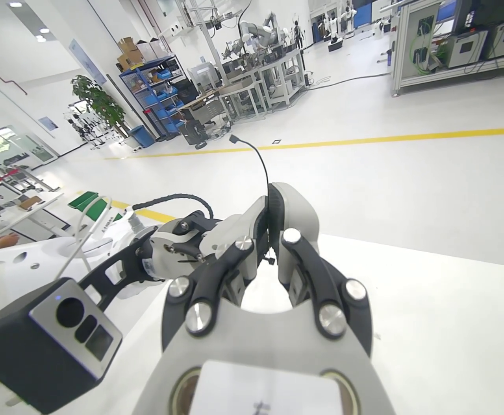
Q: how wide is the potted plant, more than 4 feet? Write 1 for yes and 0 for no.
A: 0
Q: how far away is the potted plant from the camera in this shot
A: 15.2 feet from the camera.
